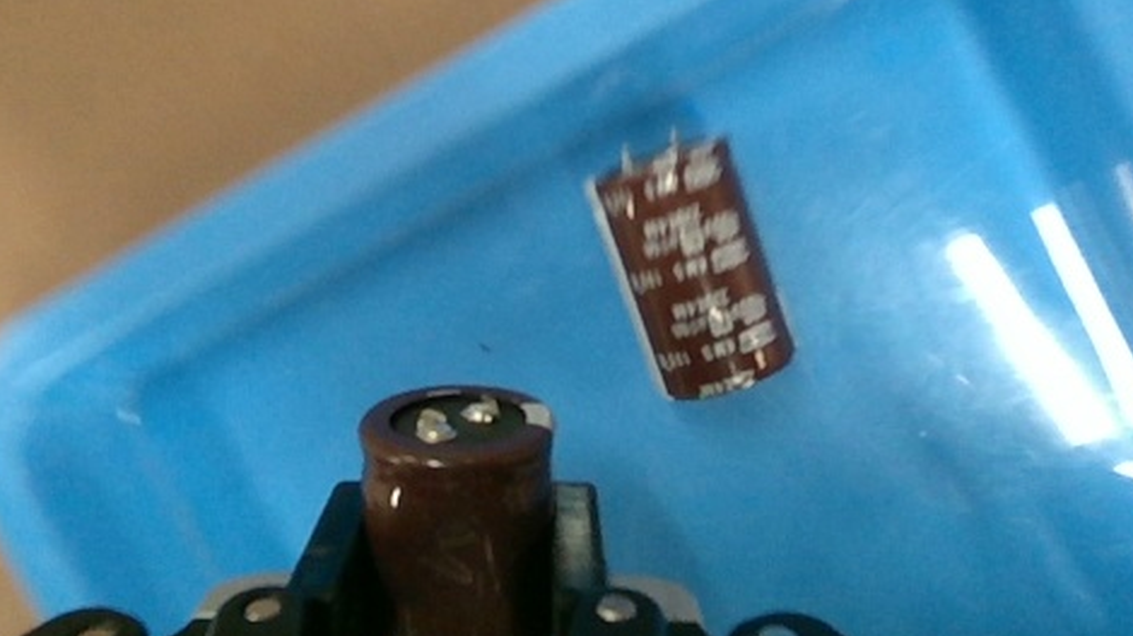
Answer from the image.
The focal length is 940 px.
Question: Teleop here, how wide is the dark brown capacitor at 676,220 so I can set the jaws?
(a) 0.118 metres
(b) 0.248 metres
(c) 0.027 metres
(d) 0.056 metres
Answer: (c) 0.027 metres

Question: What is the maximum extent of the dark brown capacitor at 676,220?
(a) 0.046 metres
(b) 0.025 metres
(c) 0.151 metres
(d) 0.083 metres
Answer: (a) 0.046 metres

Question: Is the dark brown capacitor at 676,220 farther from the camera than the brown cylindrical capacitor at 456,458, or is it the other way around?
(a) the dark brown capacitor
(b) the brown cylindrical capacitor
Answer: (a) the dark brown capacitor

Question: Camera distance of the blue tray at 1008,466?
(a) 0.328 metres
(b) 0.195 metres
Answer: (b) 0.195 metres

